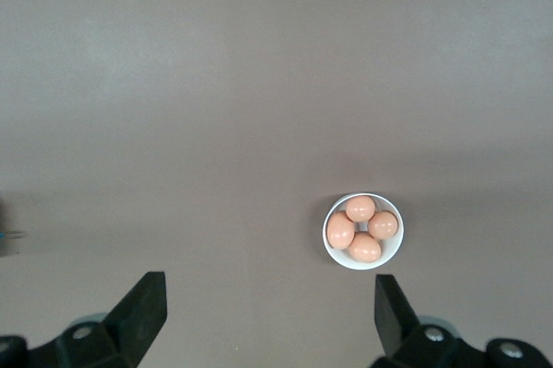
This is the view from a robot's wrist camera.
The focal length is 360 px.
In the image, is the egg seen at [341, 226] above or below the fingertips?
Above.
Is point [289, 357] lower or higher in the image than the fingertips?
Lower.
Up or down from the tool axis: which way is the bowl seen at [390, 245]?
Down.
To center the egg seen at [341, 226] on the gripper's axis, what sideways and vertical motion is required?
Right by 0.079 m, down by 0.090 m.
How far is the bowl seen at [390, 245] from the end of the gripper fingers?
Roughly 0.401 m.
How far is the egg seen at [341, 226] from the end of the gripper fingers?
Roughly 0.367 m.
